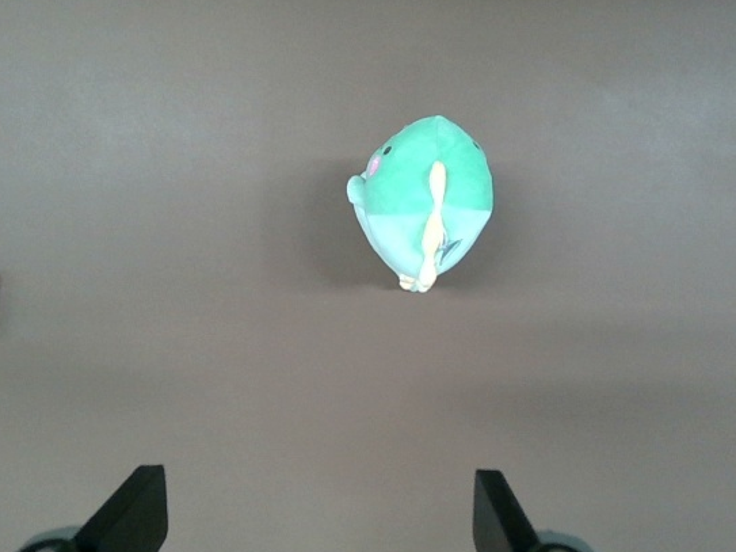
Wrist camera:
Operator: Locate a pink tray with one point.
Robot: not in view
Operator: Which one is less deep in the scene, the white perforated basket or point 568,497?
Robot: not in the image
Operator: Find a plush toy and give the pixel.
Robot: 420,201
